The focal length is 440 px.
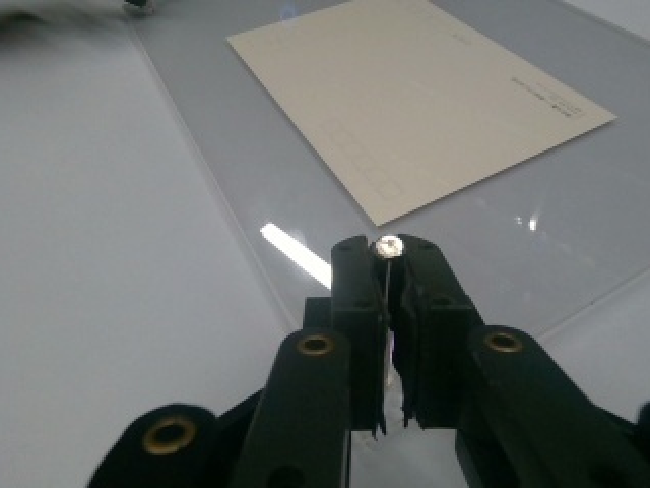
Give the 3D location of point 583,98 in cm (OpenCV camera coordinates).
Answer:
(13.2, -7.4, 21.8)

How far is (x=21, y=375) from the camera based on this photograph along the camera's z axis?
14.7cm

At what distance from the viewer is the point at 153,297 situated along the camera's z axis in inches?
6.39

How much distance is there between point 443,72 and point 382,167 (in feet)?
0.280

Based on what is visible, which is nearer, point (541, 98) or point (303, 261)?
point (303, 261)

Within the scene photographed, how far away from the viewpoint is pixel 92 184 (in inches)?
8.01

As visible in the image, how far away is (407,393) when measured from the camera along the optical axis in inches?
3.31

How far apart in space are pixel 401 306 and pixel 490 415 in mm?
35

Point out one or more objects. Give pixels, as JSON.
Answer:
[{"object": "clear sheet", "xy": [624, 204]}]

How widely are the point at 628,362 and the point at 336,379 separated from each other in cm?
12.0

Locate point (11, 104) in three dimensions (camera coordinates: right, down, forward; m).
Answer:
(-0.173, -0.077, 0.249)

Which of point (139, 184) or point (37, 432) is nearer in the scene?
point (37, 432)

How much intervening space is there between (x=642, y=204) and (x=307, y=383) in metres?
0.176

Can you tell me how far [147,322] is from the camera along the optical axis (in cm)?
15.6

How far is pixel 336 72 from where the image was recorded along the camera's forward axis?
0.247 metres

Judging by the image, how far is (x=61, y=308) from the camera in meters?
0.163

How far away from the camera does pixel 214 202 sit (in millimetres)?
191

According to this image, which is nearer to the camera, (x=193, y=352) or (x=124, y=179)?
(x=193, y=352)
